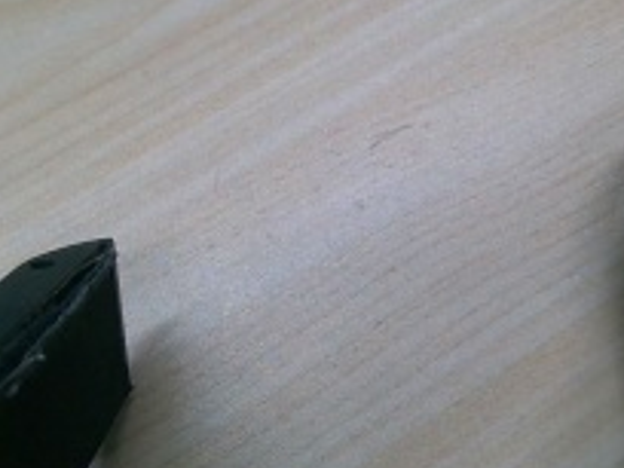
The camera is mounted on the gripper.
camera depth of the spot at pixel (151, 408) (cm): 10.1
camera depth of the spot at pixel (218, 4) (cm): 14.0
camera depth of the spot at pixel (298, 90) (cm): 12.9
